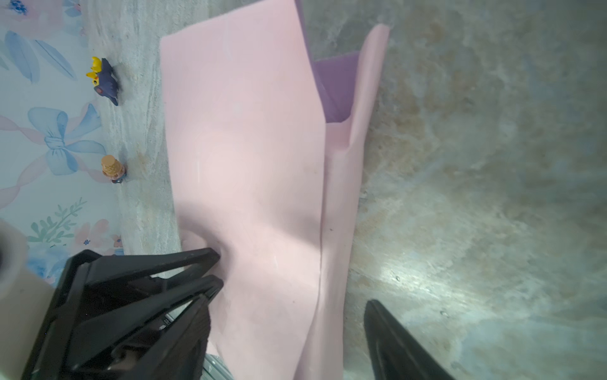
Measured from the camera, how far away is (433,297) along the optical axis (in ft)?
0.49

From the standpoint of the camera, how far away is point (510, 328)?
0.424ft

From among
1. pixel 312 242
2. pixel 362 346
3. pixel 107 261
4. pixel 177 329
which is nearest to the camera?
pixel 177 329

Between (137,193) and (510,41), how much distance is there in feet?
1.82

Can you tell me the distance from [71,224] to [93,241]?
0.06m

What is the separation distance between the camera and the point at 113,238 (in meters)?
0.60

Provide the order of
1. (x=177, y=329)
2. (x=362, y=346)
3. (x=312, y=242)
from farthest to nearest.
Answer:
1. (x=362, y=346)
2. (x=312, y=242)
3. (x=177, y=329)

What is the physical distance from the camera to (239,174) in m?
0.13

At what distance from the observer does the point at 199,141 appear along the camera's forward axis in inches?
5.64

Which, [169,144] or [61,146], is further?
[61,146]

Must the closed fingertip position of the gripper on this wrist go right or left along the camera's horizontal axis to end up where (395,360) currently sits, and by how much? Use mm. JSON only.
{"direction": "right", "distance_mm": 31}

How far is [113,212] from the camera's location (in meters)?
0.59

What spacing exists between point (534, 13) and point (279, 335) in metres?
0.21

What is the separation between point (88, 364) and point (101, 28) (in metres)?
0.55

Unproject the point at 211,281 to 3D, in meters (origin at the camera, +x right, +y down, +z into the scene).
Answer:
(-0.056, 0.060, 0.152)

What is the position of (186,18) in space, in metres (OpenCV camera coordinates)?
(-0.127, -0.196, 0.261)

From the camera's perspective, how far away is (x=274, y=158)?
0.12 m

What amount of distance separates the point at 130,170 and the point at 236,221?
440 millimetres

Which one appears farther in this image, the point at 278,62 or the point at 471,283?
the point at 471,283

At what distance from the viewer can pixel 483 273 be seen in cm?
13.3

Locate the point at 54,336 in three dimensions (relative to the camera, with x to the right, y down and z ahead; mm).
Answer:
(-130, 76, 117)

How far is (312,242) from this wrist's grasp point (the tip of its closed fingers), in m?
0.04

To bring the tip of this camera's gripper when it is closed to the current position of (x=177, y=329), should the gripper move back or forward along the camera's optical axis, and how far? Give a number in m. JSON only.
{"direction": "back", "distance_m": 0.017}

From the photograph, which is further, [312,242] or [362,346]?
[362,346]

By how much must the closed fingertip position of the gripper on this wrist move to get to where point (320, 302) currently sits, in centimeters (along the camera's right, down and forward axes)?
(1.7, 1.0, 2.8)

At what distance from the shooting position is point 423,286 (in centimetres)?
15.3

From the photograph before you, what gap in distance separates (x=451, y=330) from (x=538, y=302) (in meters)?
0.05
